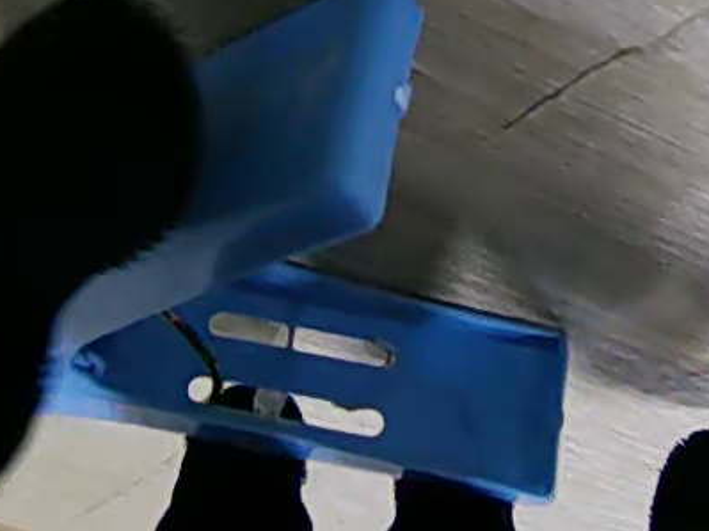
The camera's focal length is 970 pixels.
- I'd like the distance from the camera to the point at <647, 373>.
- Somewhere near 7.0 inches.
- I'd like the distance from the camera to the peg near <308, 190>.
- Somewhere near 3.6 inches.
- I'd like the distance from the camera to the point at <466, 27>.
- Somewhere near 4.1 inches.
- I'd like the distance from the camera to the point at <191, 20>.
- Somewhere near 4.4 inches.
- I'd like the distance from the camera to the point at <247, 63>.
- Somewhere near 4.2 inches.
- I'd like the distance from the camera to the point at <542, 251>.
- Somewhere near 5.8 inches.
